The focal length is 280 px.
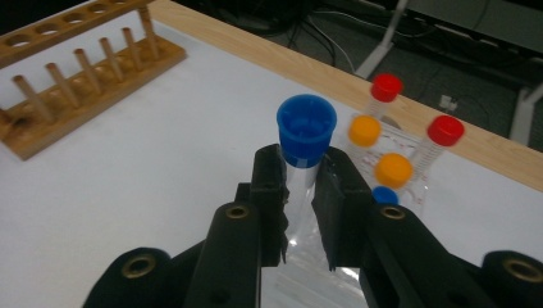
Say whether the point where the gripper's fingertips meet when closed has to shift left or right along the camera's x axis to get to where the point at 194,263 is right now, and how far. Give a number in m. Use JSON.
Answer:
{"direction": "left", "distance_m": 0.027}

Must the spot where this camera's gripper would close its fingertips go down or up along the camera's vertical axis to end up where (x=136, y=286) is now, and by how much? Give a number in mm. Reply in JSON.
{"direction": "down", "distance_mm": 18}

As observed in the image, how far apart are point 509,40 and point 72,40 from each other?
5.571ft

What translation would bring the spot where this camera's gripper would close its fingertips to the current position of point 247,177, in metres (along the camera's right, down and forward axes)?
(-0.034, 0.019, 0.186)

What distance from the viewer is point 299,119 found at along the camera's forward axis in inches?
2.88

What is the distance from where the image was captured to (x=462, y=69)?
1544 millimetres

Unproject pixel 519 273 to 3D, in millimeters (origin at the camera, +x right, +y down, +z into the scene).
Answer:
(47, 23, 53)

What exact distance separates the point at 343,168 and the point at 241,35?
1.568 feet

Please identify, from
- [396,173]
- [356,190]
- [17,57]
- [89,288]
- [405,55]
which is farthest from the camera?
[405,55]

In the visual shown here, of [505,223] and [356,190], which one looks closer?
[356,190]

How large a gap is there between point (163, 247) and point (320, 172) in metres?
0.209

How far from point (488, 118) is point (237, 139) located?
145.0 cm

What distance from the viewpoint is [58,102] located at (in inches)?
12.71

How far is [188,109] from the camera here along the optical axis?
13.91 inches

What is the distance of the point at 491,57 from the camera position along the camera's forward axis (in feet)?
5.370

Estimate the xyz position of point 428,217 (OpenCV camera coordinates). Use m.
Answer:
(0.163, 0.066, 0.286)

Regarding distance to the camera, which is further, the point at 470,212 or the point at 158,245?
the point at 470,212

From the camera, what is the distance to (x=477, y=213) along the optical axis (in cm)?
29.3

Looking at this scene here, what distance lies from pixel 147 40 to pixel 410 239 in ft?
1.309

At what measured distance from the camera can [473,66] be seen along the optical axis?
1.577m

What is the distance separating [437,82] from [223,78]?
4.719 feet

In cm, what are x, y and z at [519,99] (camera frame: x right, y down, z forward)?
(123.4, -26.8, 137.4)

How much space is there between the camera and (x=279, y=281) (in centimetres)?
23.5

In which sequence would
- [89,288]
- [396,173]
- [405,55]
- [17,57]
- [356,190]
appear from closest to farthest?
[356,190] → [396,173] → [89,288] → [17,57] → [405,55]

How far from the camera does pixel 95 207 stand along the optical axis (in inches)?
10.50

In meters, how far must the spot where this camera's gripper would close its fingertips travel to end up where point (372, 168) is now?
0.135

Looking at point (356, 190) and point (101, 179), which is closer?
point (356, 190)
